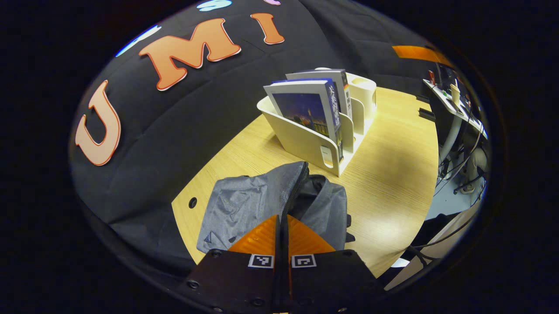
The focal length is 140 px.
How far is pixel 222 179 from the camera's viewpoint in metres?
0.463

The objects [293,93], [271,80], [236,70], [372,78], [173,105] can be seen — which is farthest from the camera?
[372,78]

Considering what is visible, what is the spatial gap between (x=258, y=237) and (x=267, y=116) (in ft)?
1.097

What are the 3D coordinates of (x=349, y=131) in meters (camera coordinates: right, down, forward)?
(0.174, -0.080, 0.309)

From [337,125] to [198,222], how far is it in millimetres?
570

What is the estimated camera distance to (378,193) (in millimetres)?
268

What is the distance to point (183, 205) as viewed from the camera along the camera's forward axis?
499 millimetres

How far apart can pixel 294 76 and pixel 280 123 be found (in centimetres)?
16.0

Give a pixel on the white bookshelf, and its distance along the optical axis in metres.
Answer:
[306, 140], 0.308 metres

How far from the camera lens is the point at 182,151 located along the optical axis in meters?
0.492

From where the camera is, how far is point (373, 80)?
776 millimetres

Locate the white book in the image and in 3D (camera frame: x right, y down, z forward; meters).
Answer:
[339, 85], at (0.132, -0.187, 0.245)

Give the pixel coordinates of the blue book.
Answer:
(308,109)

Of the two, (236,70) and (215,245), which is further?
(236,70)

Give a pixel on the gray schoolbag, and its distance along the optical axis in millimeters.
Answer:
(244, 205), 354 millimeters

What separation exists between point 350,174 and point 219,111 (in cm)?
57.3

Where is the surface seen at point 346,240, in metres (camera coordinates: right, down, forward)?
(0.140, 0.188, 0.216)

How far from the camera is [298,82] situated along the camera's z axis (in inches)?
9.07

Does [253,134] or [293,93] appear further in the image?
[253,134]

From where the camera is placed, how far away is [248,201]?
0.360m

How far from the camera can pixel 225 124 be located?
1.958 ft
